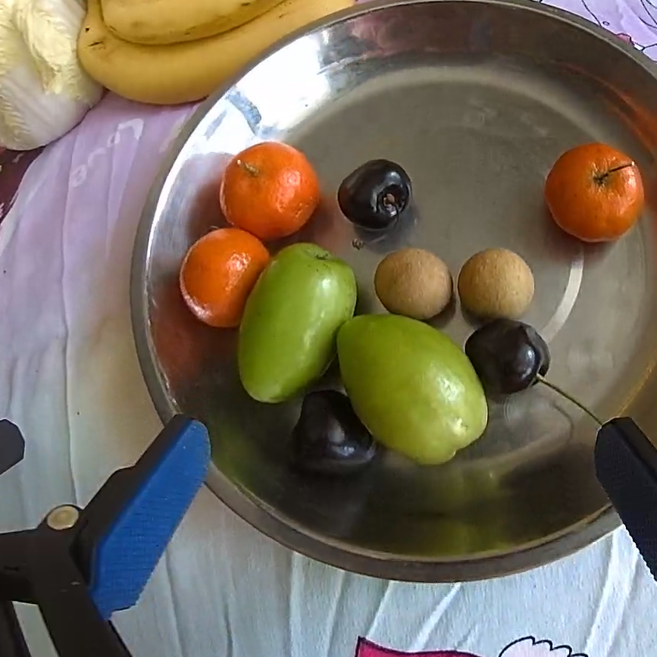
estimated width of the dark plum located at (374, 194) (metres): 0.028
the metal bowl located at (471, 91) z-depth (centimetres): 20.4
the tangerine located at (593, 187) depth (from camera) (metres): 0.150
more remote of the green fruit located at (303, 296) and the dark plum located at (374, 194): dark plum
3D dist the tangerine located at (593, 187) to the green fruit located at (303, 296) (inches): 4.1
